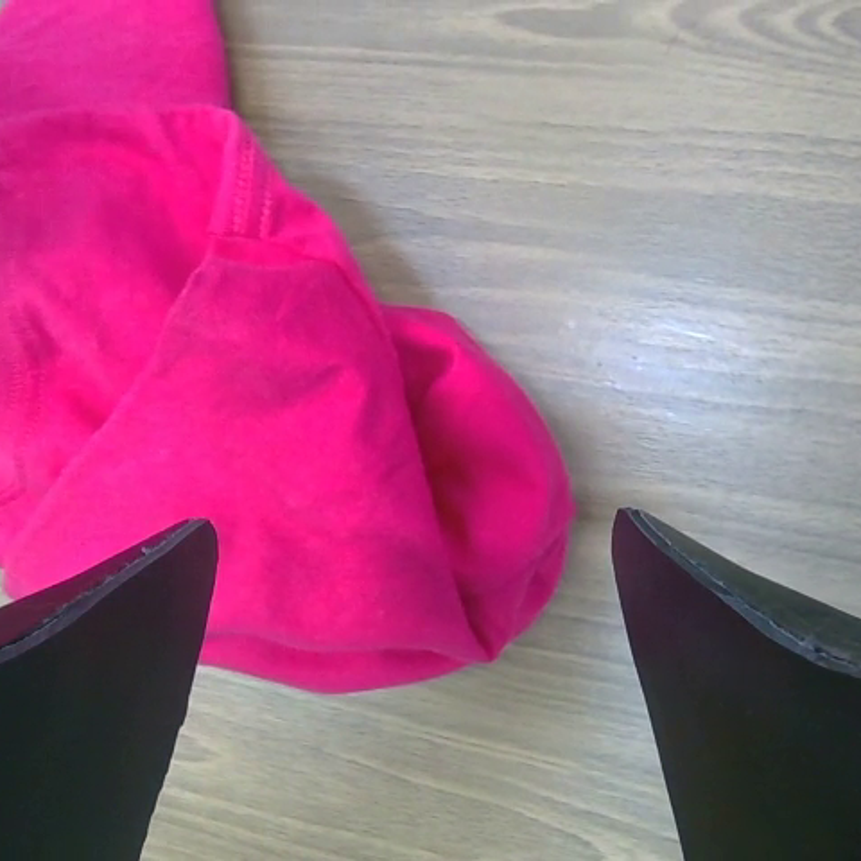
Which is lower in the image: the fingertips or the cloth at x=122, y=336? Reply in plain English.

The fingertips are lower in the image.

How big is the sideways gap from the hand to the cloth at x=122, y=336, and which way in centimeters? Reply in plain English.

To line the gripper up with the cloth, it needs to move 8.8cm left.

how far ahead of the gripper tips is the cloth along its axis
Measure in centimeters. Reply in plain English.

Looking down the gripper's axis, the fingertips are behind the cloth by 7.8cm.

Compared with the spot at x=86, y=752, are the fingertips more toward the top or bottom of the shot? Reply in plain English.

The fingertips are nearer the top of the shot than the spot at x=86, y=752.

